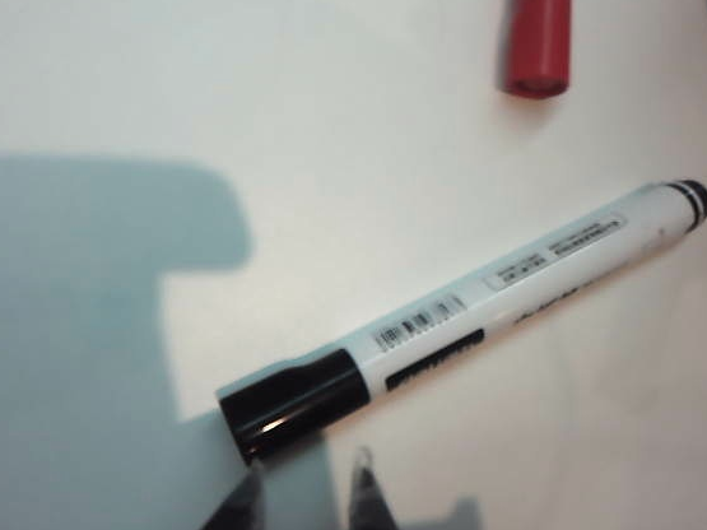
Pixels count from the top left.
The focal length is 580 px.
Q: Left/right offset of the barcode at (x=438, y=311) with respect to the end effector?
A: right 1.0 inches
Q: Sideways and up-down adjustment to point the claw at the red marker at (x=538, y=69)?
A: right 2.1 inches, up 1.9 inches
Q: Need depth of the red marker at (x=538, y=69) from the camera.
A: approximately 6.0 inches
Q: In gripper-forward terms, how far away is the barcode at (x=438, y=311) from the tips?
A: approximately 2.1 inches
